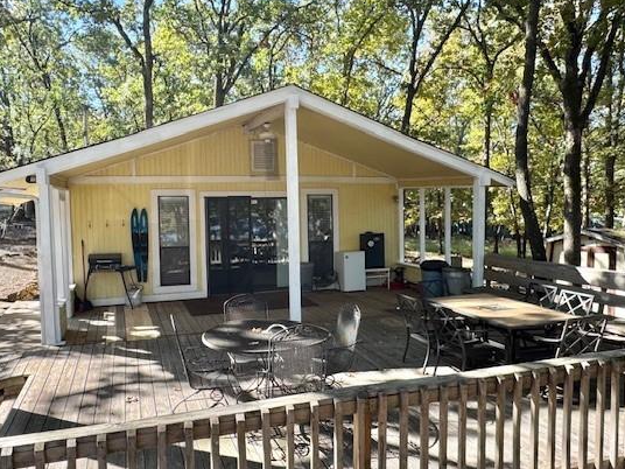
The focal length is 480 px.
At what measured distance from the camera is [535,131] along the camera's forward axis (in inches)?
674

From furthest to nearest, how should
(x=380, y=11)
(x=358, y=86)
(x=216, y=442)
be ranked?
(x=358, y=86) → (x=380, y=11) → (x=216, y=442)

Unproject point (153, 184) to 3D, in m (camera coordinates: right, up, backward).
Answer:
(-2.91, 0.91, -8.61)

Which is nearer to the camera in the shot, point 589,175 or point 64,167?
point 64,167

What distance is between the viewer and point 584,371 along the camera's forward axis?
2.71 meters

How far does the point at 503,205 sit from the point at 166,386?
1601 cm

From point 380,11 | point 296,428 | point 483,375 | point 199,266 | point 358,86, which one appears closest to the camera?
point 483,375

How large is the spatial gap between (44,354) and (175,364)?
1738mm

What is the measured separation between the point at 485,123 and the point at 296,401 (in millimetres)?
15767

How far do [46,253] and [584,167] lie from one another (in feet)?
54.1

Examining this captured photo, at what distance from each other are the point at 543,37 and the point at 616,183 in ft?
32.7

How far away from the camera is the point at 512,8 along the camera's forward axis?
8.86 metres

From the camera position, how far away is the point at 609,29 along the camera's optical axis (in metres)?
8.22

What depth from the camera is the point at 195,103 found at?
19.2 meters

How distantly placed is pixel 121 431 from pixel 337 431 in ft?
3.13

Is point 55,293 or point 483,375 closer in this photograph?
point 483,375

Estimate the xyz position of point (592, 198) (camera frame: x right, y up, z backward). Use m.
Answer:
(10.25, 1.31, -17.93)

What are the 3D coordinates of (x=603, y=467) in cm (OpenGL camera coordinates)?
(170, -136, -289)

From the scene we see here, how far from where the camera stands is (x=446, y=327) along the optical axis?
15.5 ft

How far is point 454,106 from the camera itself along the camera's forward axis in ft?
59.8

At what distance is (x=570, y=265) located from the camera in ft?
23.0

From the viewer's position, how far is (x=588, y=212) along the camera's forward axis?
17.7 metres
